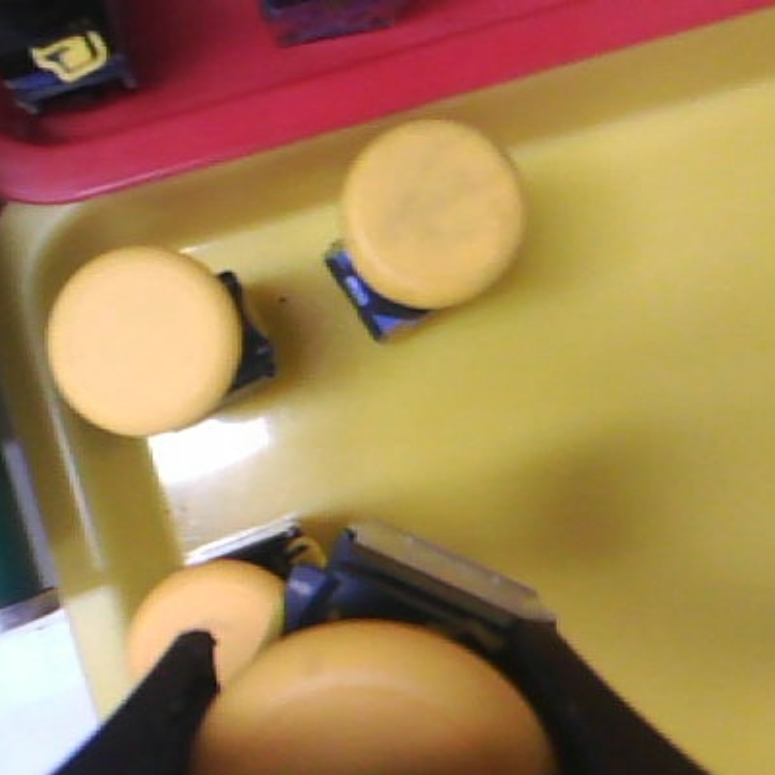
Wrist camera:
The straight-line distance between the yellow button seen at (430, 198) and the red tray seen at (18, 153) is 10.5 cm.
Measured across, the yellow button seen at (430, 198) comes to 3.7 cm.
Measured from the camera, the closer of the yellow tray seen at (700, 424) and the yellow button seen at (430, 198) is the yellow button.
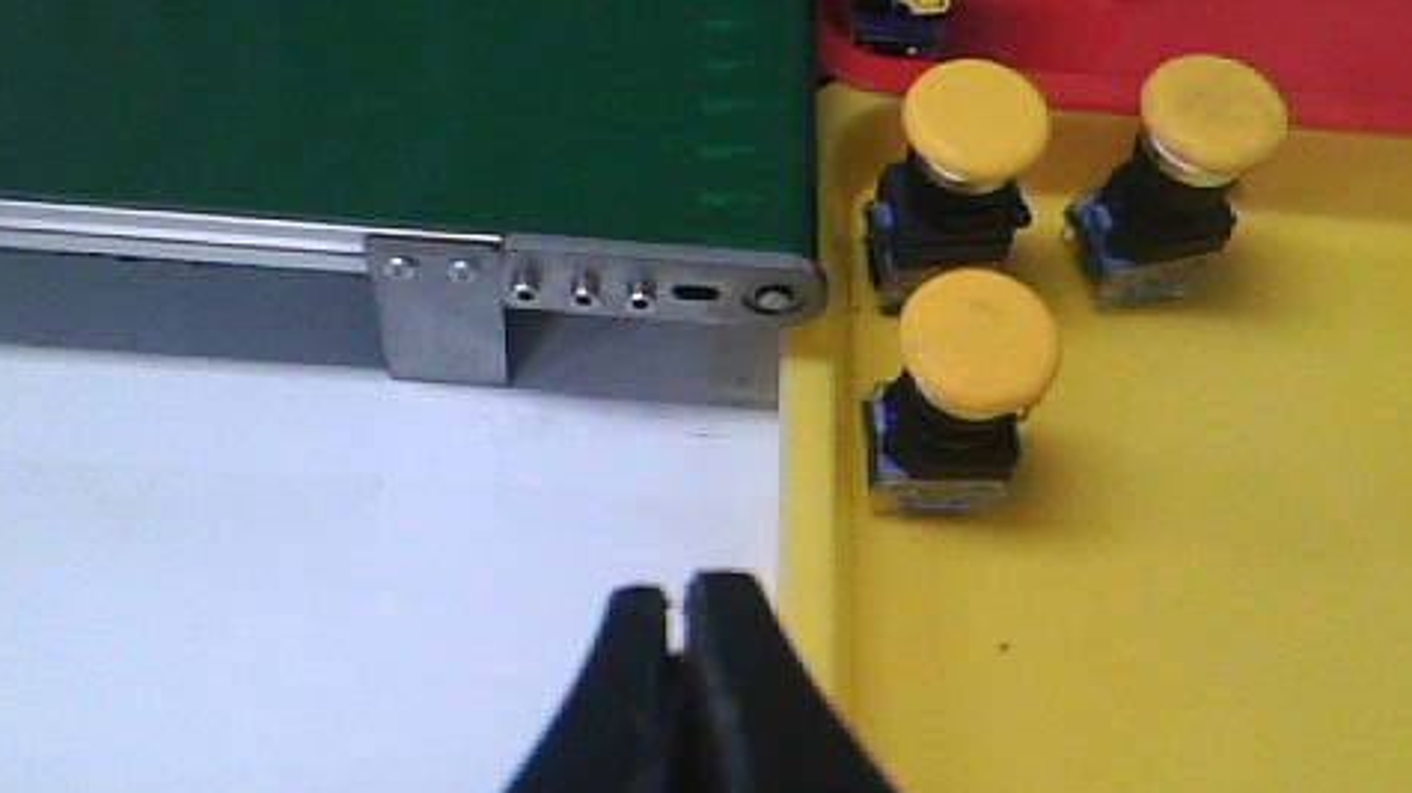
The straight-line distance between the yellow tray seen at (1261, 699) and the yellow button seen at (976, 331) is 12.6 cm.
